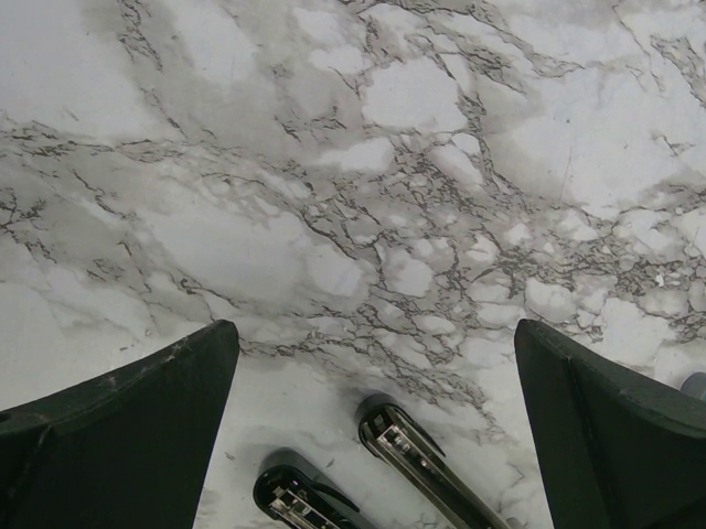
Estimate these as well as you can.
**Length of the straight line joining the spot at (491, 142) and the spot at (64, 79) (cm)?**
21.3

**Distance of the spot at (409, 194) relative to the spot at (409, 433) (cm)?**
12.9

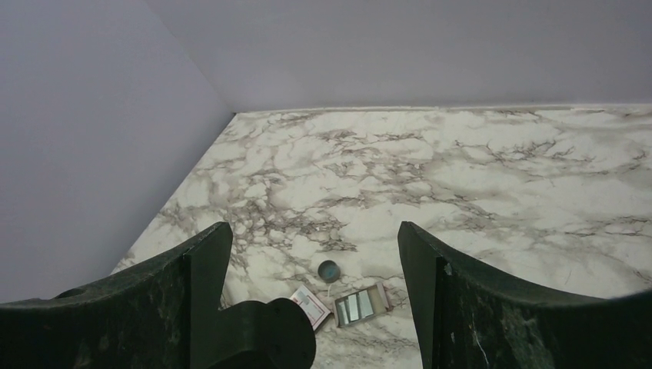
**Length of the straight line joining the spot at (285, 114) and the spot at (25, 62) (cm)?**
52.3

**Distance of the spot at (636, 246) relative to the spot at (500, 277) (cm)?**
43.4

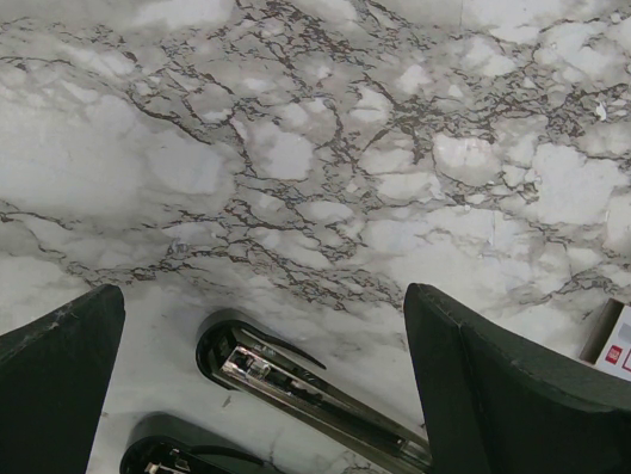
**Length of the straight line joining the spot at (561, 72) and the spot at (588, 468) (cm)?**
24.6

**Distance of the spot at (79, 0) relative to the spot at (387, 436) (cm)?**
22.8

